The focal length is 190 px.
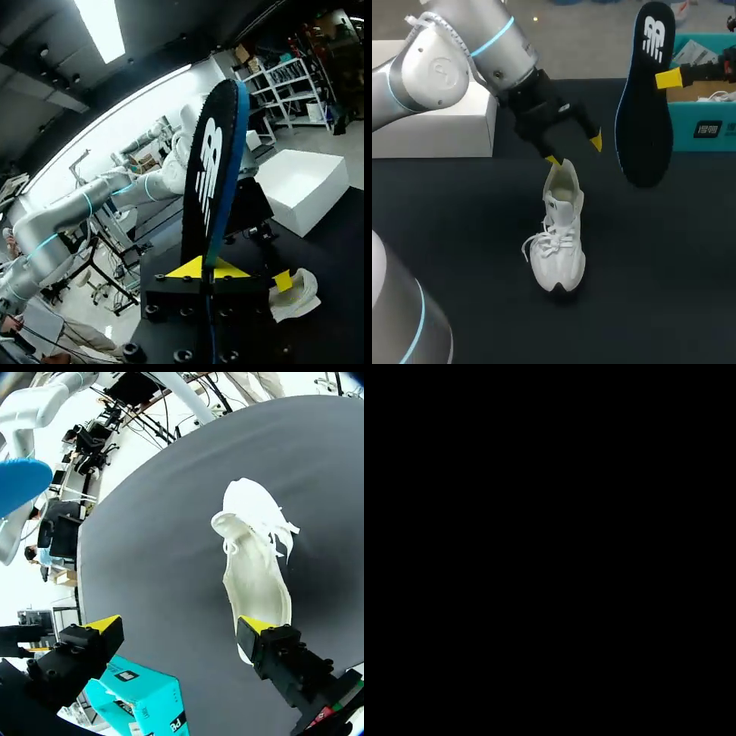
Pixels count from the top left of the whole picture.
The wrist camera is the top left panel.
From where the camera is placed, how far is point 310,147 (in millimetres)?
2510

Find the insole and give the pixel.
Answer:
(209, 182)

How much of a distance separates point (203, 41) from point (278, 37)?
2474mm

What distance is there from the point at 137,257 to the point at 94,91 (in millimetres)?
4213

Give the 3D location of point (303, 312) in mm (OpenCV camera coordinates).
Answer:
(281, 320, 309)

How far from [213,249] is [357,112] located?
414.8 cm

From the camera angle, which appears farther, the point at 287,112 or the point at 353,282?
the point at 287,112

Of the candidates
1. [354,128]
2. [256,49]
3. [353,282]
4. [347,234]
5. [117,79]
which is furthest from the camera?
[117,79]

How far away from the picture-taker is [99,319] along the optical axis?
188.0 centimetres

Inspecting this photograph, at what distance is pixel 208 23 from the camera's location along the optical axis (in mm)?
3529

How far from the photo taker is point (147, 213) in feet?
5.502

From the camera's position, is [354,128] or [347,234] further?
[354,128]

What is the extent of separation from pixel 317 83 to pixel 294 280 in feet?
11.005

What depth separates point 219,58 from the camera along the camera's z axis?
4.308m

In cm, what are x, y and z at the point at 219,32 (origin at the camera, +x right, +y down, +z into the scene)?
(77.4, -369.9, 355.9)

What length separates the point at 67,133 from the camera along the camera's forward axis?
423.1cm

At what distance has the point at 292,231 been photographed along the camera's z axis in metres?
0.574

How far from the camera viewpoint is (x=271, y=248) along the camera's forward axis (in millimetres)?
578
